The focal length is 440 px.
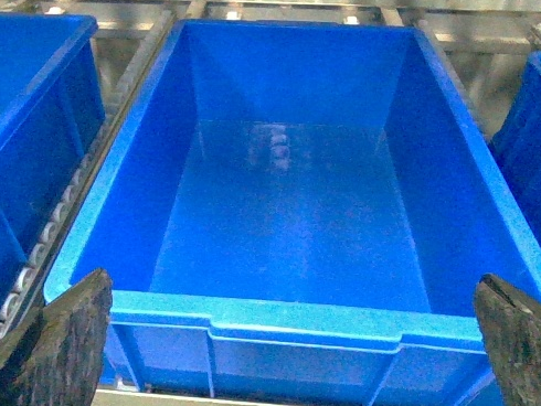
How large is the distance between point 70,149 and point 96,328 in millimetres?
537

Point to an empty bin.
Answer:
(224,61)

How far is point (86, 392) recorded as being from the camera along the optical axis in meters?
0.09

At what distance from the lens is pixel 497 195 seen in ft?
1.22

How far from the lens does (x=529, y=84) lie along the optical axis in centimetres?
55.9

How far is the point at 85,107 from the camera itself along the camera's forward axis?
1.972 feet

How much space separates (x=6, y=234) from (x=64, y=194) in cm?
8.5

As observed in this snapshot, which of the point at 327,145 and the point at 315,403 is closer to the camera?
the point at 315,403

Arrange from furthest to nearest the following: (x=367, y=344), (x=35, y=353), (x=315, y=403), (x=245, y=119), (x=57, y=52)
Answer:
(x=245, y=119)
(x=57, y=52)
(x=315, y=403)
(x=367, y=344)
(x=35, y=353)

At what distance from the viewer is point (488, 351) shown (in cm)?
9.9

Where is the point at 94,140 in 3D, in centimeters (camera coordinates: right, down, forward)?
(-23.3, -8.3, 56.9)

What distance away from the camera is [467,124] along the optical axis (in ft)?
1.51

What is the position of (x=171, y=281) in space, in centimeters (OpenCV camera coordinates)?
(-11.4, 9.1, 50.6)

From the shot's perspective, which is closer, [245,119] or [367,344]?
[367,344]

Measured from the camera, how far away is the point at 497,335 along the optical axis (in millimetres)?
95

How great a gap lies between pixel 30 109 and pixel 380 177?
47.0 cm

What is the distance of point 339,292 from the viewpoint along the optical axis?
0.50 m

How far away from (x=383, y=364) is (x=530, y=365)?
261 mm
